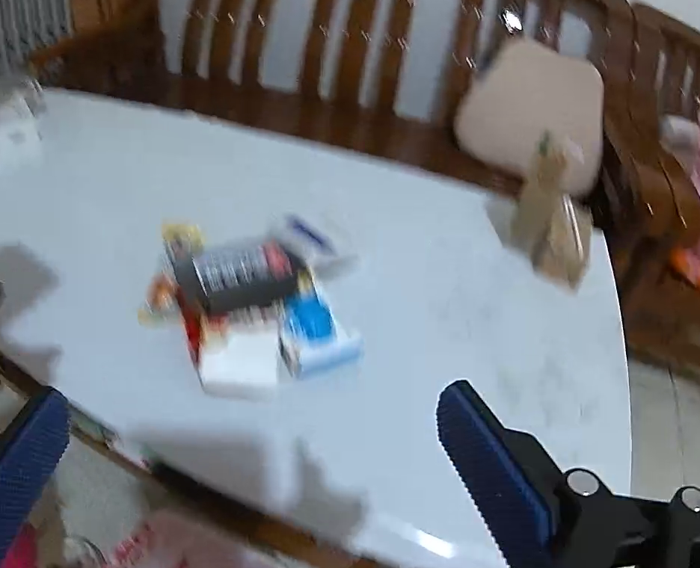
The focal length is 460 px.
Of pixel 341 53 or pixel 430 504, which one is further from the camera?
pixel 341 53

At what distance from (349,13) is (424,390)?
1.293 metres

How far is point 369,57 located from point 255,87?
1.341 ft

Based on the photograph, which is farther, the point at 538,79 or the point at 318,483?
the point at 538,79

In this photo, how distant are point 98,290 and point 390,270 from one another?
28.6 centimetres

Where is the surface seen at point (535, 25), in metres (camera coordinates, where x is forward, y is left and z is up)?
(1.167, -0.608, 0.760)

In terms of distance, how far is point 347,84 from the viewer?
1.348m

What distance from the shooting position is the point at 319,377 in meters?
0.356

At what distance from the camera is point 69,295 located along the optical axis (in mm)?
371

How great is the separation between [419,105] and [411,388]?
4.134 ft

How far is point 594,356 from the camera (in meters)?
0.412

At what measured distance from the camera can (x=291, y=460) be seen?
0.990 feet

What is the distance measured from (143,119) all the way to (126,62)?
102.2 centimetres

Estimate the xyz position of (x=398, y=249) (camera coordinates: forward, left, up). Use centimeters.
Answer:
(49.1, -5.2, 3.6)

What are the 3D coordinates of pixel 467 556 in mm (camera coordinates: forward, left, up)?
(265, -88, -181)

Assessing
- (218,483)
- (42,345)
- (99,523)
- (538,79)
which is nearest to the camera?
(218,483)

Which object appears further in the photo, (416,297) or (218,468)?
(416,297)

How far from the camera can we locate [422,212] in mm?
552

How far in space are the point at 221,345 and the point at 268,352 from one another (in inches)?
1.44

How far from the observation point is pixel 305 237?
0.424m

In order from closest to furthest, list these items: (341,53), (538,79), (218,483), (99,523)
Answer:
1. (218,483)
2. (99,523)
3. (538,79)
4. (341,53)

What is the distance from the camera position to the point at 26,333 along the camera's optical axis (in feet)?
1.087

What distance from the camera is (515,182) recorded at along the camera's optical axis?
1.155 metres
